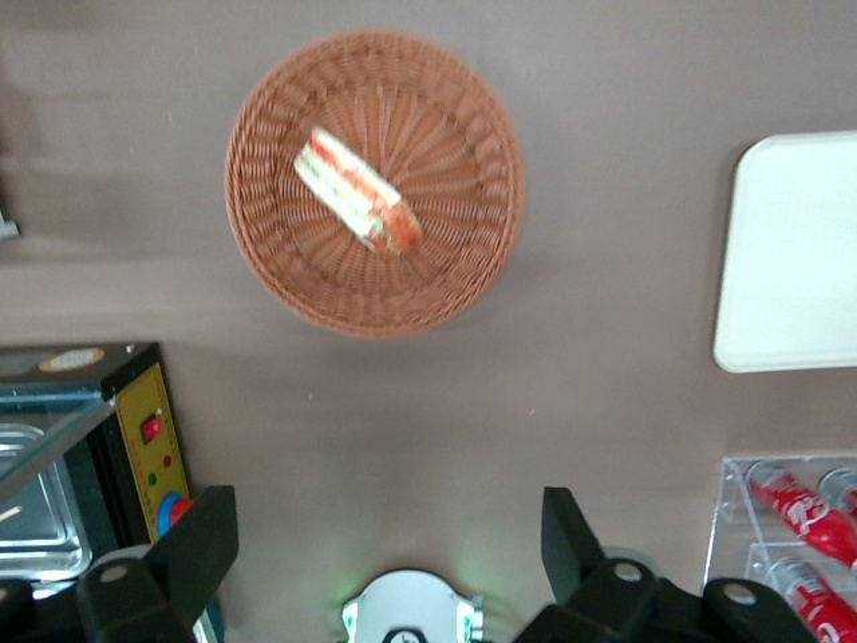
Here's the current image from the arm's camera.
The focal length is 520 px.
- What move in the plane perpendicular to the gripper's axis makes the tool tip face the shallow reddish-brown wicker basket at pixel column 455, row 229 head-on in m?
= right 0.040, up 0.091
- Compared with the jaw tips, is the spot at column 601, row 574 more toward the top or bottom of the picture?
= bottom
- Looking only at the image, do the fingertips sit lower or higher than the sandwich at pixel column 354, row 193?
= lower
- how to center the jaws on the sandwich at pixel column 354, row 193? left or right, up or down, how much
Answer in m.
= left 0.056, up 0.121
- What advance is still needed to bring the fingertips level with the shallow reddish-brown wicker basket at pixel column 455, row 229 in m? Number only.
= 0.420
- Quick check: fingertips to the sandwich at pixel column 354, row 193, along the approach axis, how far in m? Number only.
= 0.325
